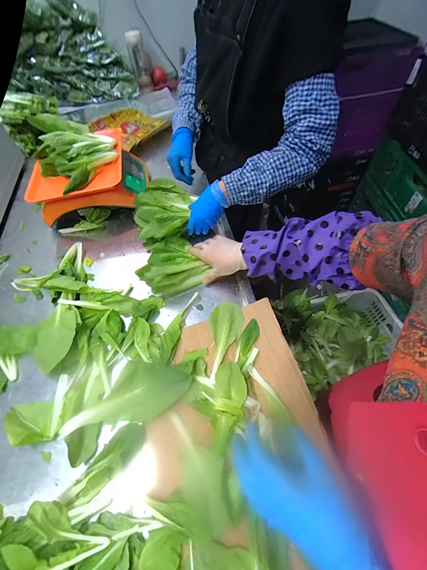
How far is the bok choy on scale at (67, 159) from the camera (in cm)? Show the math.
Opposite edges: (34, 154), (118, 154)
Real size: about 21.5 cm
Apparent size = 118 - 34 = 84 px
Focal length: about 240 px
Depth = focal length * real size / apparent size = 240 * 21.5 / 84 = 61.4 cm
